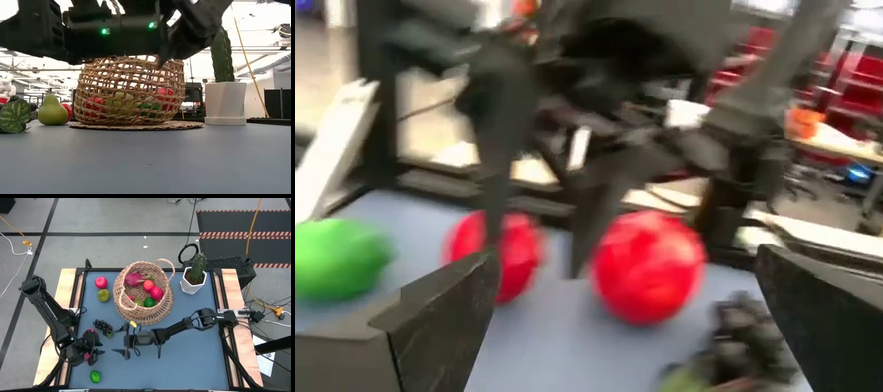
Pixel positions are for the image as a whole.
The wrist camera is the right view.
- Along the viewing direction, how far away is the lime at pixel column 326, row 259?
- 20.4 centimeters
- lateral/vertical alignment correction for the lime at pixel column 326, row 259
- left: 16.5 centimeters and down: 4.9 centimeters
